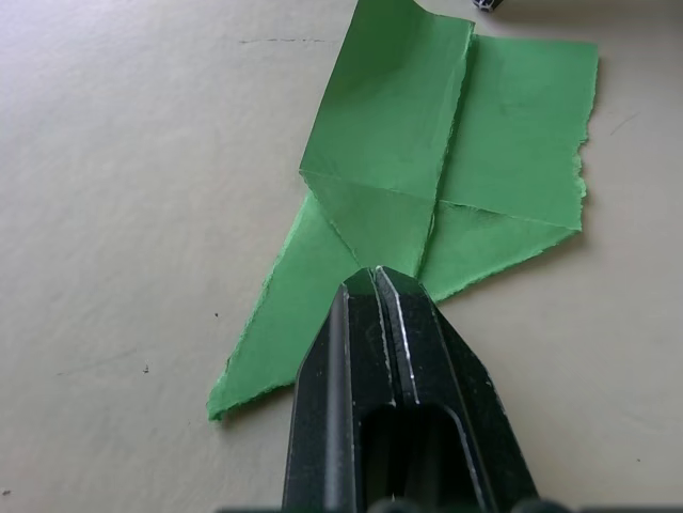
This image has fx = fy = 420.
How far is the surface at (594,48) from me, looking through this camera, in metres? Number only.
0.141
Say whether the surface at (281,156) is located less than 0.066 m from the camera that shot this. Write 1 for yes and 0 for no.
0
If I'm looking through this camera, how far away is the surface at (24,315), in metres? Number only.
0.108
how much further back is the surface at (539,109) compared to the surface at (585,445)
(in metres) Number only.
0.046
